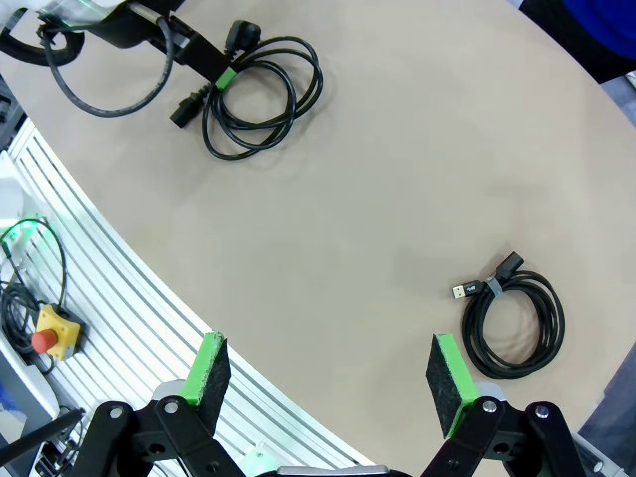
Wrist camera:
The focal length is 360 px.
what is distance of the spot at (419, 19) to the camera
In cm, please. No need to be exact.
40

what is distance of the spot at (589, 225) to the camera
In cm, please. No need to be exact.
37

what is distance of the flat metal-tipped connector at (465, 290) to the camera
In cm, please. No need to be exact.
37

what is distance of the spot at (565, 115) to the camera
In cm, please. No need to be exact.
38

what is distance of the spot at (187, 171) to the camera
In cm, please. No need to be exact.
40

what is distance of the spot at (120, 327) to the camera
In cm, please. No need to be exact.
55

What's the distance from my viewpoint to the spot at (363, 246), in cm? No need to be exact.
39

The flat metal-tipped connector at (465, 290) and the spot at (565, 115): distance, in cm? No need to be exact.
28

